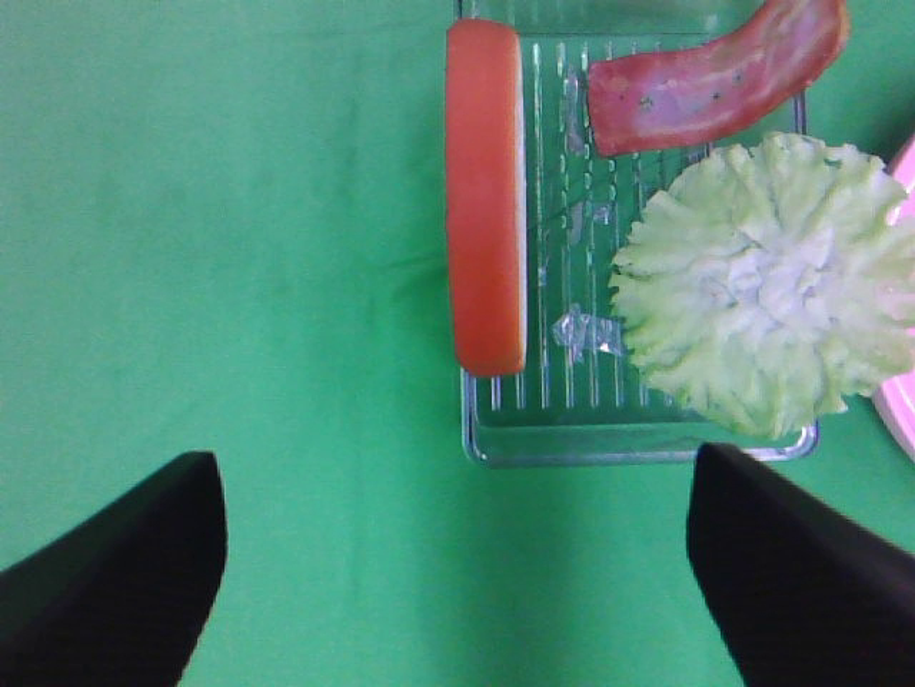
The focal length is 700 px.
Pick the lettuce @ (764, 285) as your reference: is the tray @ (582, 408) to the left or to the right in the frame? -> left
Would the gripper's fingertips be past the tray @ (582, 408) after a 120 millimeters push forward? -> No
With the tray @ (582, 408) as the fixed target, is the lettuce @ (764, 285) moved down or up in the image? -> down
